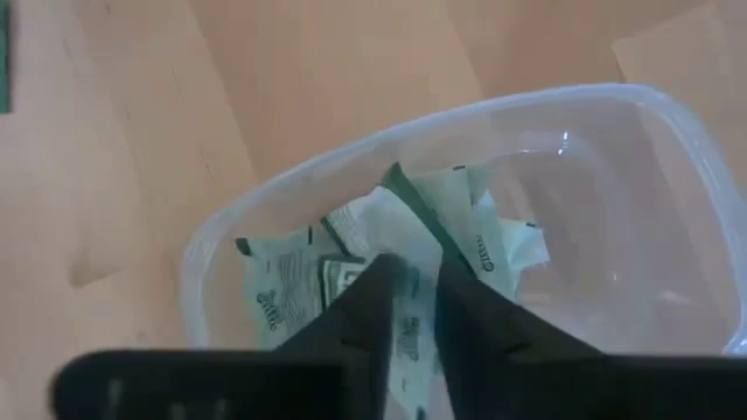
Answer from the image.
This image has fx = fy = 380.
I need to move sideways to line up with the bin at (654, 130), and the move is 3.5 in right.
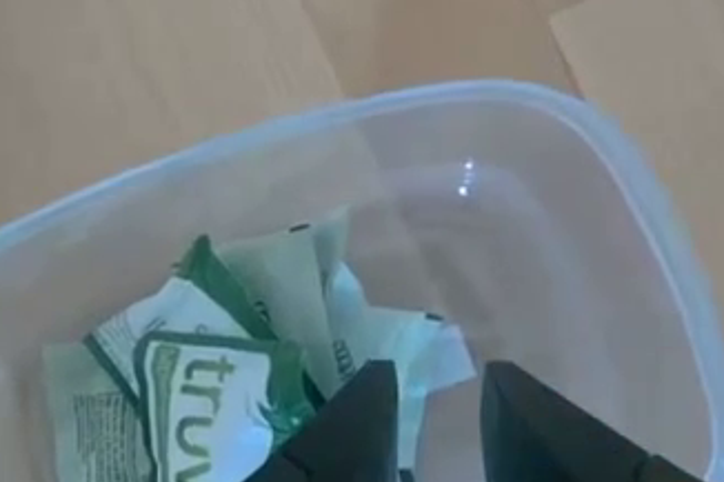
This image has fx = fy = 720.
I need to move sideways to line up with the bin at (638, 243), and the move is 1.9 in right.
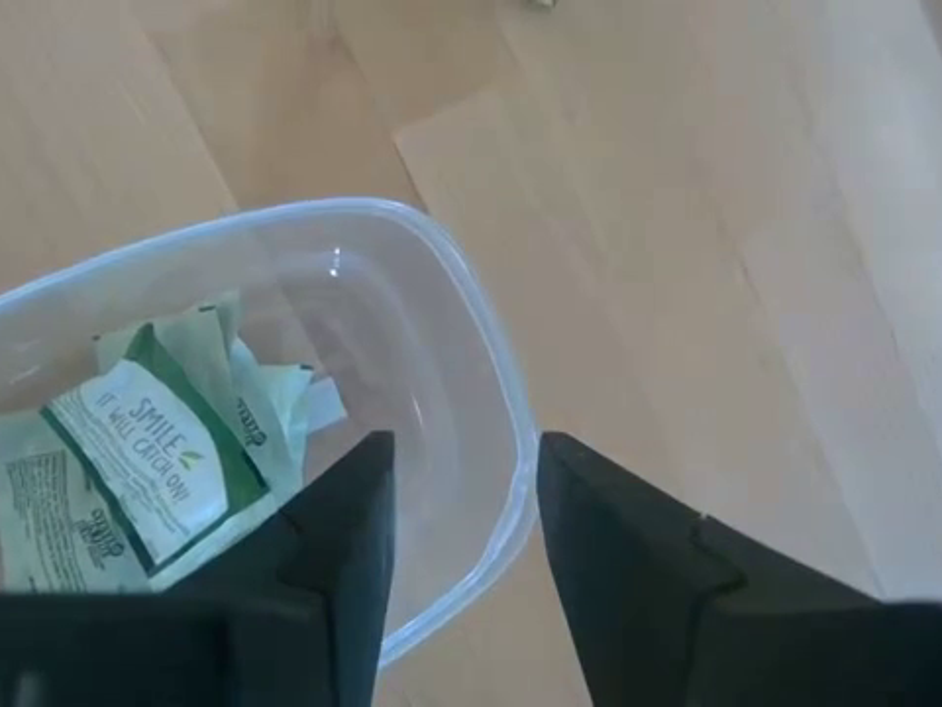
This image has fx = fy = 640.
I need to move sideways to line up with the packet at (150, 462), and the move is 2.7 in left.
